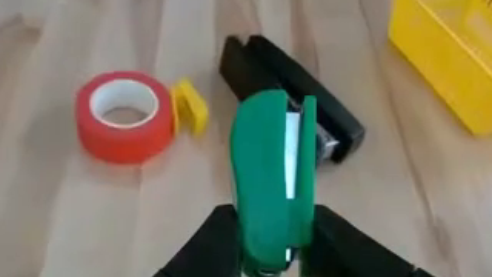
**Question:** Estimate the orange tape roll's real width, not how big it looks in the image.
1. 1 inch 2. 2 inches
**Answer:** 2. 2 inches

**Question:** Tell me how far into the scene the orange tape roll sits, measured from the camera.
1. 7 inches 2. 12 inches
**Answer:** 2. 12 inches

